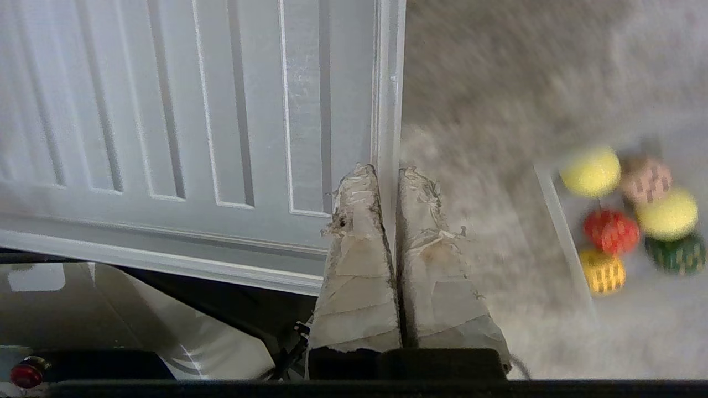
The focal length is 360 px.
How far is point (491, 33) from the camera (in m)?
0.415
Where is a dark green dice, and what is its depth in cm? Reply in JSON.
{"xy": [677, 254], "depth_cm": 46.8}
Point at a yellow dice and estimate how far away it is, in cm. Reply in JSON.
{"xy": [604, 271], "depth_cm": 47.5}
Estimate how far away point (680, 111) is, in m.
0.436
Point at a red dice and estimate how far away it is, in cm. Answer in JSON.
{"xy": [610, 230], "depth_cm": 45.6}
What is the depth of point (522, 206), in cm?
49.9
